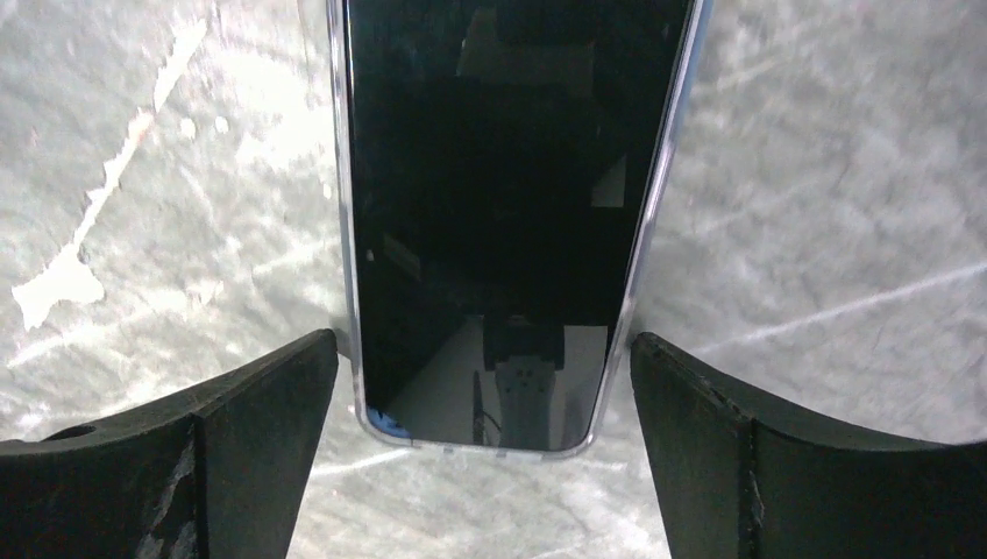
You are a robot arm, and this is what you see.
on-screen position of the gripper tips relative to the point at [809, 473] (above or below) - above
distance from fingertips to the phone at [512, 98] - 69 millimetres
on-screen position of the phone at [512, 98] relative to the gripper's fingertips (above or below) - above
